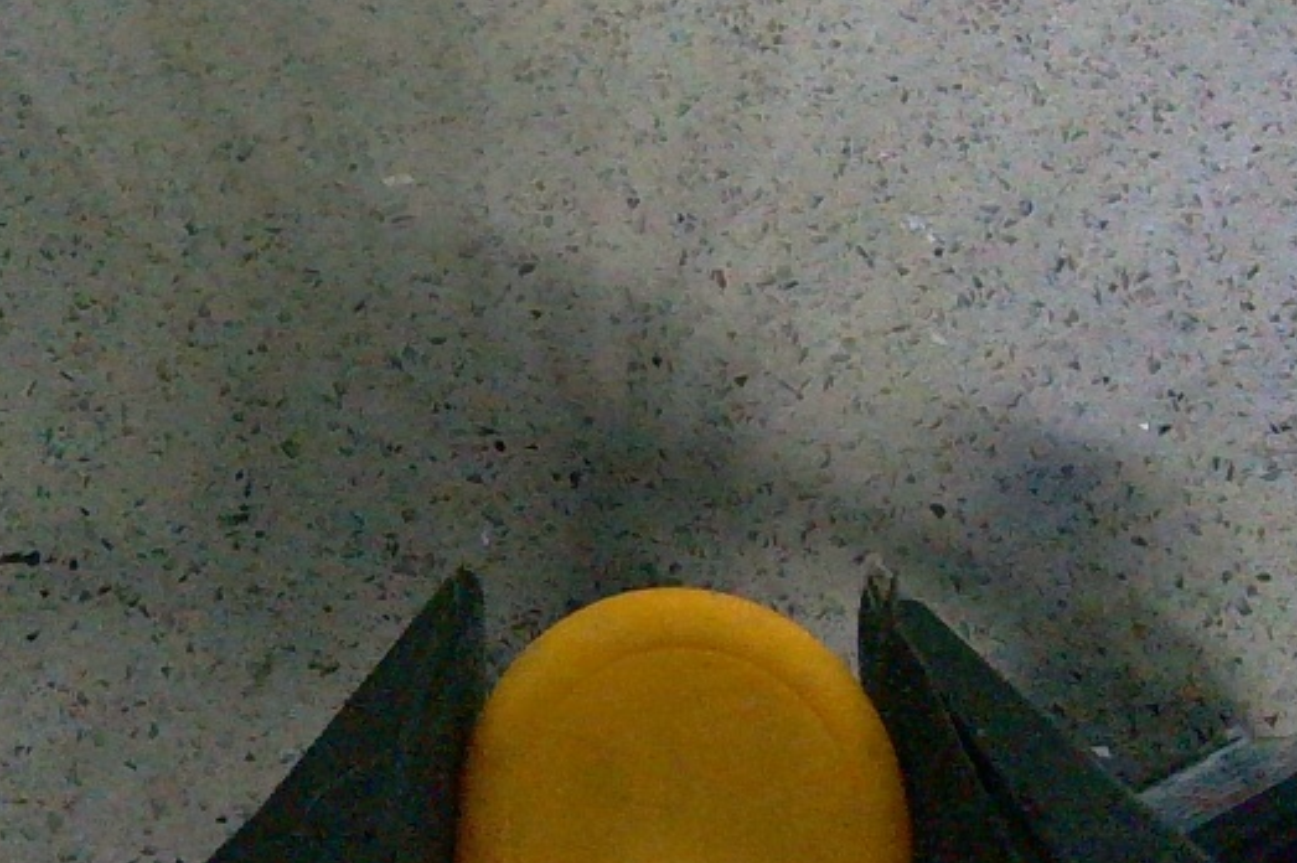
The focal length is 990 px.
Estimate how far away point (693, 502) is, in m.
0.163
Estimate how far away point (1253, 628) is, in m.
0.153
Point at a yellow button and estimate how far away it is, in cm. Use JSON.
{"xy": [685, 809], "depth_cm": 7.9}
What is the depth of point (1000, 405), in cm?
16.8
